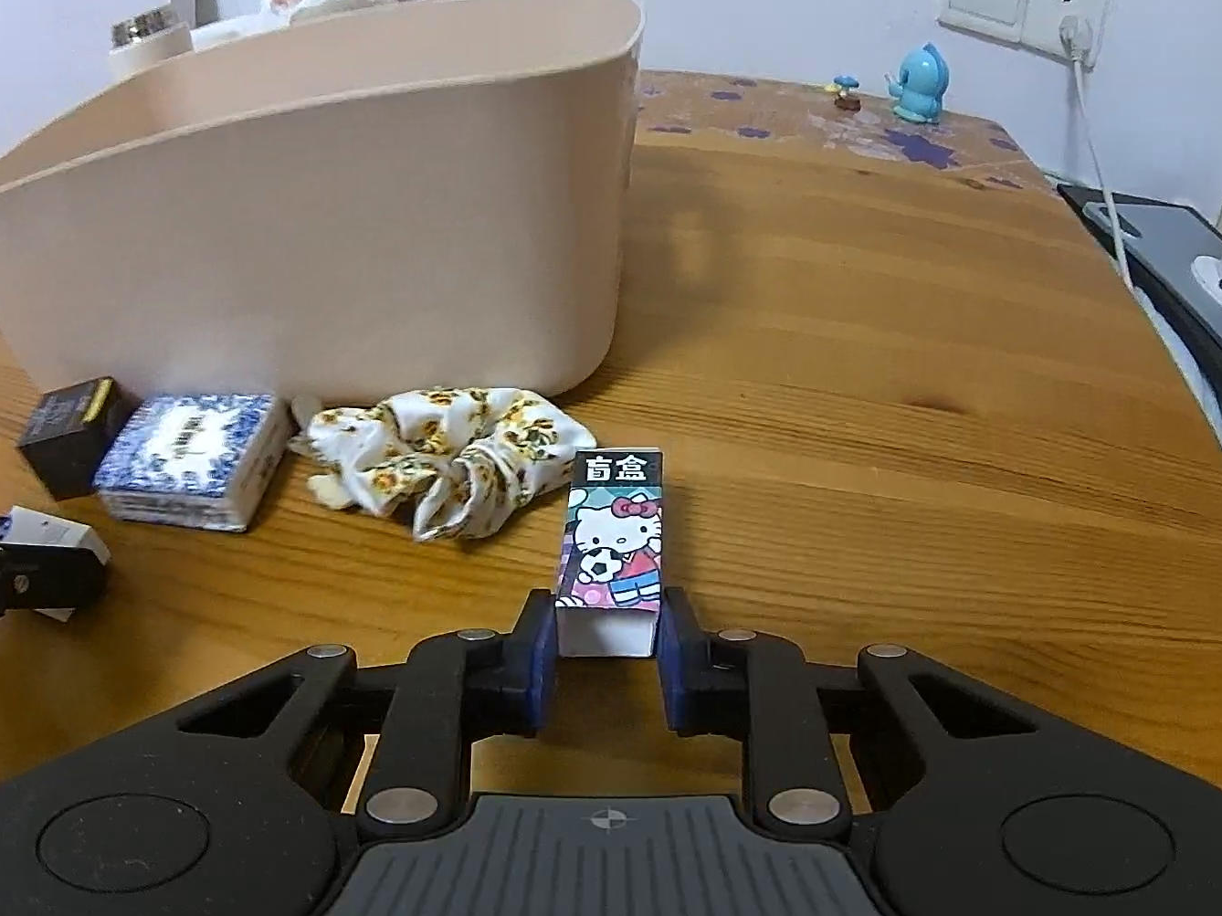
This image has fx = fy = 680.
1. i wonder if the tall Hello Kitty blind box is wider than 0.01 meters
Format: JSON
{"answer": true}
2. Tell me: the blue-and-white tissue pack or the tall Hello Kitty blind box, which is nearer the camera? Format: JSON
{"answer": "tall Hello Kitty blind box"}
